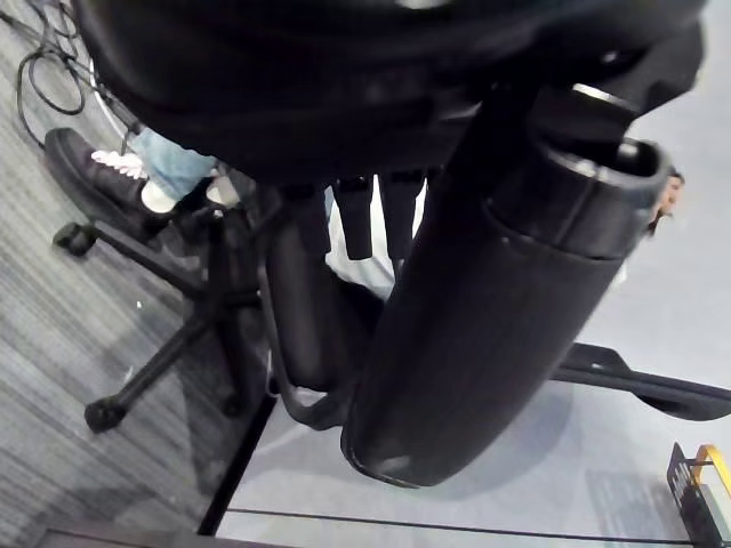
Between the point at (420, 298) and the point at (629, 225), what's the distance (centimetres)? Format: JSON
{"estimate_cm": 3.1}

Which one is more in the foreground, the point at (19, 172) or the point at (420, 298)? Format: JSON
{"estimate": "point at (420, 298)"}

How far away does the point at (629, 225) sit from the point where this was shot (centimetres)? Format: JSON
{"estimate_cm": 4.5}

